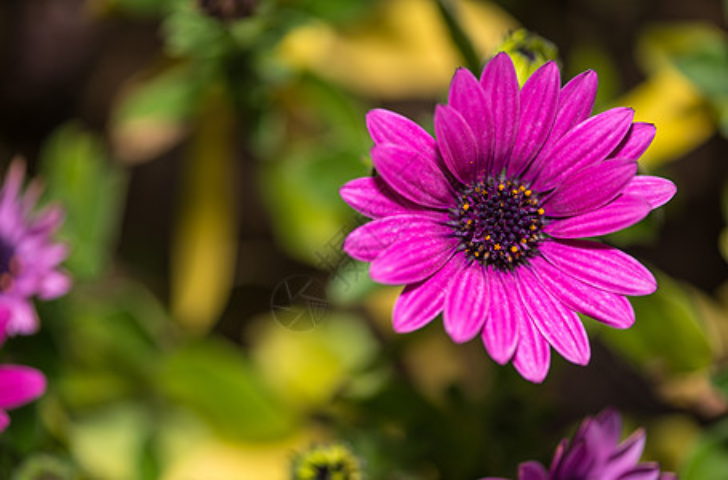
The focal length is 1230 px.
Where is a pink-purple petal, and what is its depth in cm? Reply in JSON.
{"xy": [501, 106], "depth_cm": 18.0}
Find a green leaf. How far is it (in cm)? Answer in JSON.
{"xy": [84, 197], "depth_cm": 25.7}
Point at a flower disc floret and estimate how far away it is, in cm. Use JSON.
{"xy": [498, 223], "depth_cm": 19.7}
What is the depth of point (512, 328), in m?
0.176
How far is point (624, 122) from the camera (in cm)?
17.8
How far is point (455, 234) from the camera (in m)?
0.191
